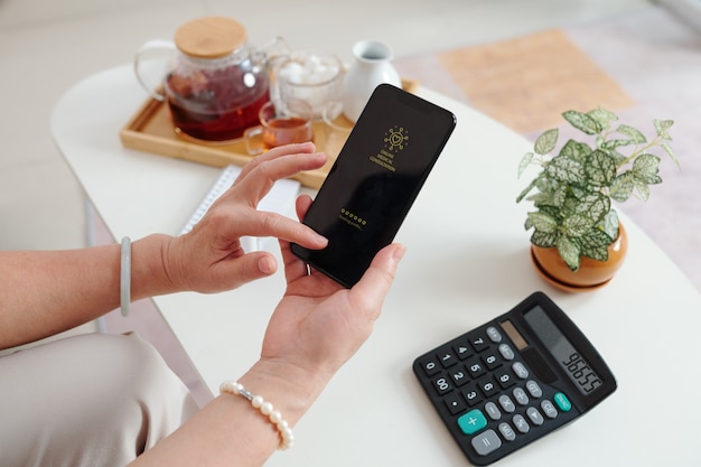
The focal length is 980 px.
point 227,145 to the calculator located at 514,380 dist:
398 millimetres.
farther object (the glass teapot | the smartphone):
The glass teapot.
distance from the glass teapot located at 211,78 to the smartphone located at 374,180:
283 millimetres.
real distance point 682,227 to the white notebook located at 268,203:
679 millimetres.
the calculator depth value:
798 millimetres.
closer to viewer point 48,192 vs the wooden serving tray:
The wooden serving tray.
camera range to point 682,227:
1357 millimetres.
